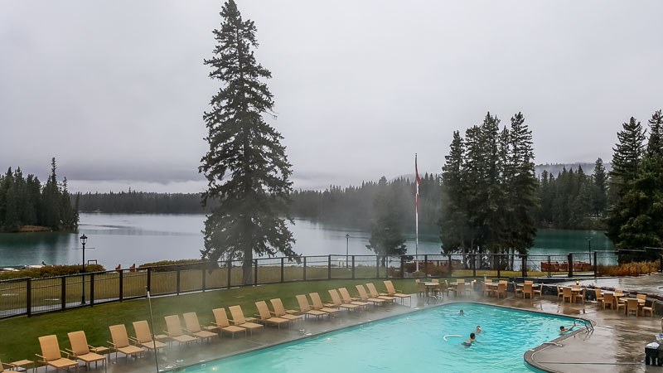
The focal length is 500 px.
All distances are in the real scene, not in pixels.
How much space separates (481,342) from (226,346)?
979cm

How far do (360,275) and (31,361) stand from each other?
65.3 feet

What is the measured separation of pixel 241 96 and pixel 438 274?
16854mm

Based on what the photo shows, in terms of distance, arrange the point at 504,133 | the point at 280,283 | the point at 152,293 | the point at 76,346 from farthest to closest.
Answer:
the point at 504,133 > the point at 280,283 > the point at 152,293 > the point at 76,346

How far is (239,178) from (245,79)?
5.80 metres

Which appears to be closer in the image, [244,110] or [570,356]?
[570,356]

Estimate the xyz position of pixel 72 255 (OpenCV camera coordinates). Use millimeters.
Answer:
(-39594, 10580, 76000)

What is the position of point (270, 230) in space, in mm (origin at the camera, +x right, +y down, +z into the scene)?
(-3527, 2519, 28781)

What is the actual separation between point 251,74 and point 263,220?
8.67 meters

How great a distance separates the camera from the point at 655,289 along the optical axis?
24.8 meters

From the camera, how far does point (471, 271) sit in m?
34.3

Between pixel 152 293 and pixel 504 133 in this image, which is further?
pixel 504 133

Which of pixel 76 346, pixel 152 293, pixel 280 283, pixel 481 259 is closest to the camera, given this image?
pixel 76 346

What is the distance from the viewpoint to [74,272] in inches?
1522

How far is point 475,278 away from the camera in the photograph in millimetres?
29688

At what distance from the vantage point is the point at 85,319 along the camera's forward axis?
61.4 feet

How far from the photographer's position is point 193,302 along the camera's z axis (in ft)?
73.3

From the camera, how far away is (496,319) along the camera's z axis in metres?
22.8

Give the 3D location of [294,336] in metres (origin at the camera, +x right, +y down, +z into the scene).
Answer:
(-1.33, 5.44, 17.97)

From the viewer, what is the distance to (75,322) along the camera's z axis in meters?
18.3

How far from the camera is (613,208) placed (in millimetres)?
50375

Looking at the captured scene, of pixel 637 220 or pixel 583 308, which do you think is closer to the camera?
pixel 583 308

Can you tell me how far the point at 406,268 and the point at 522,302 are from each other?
1174cm
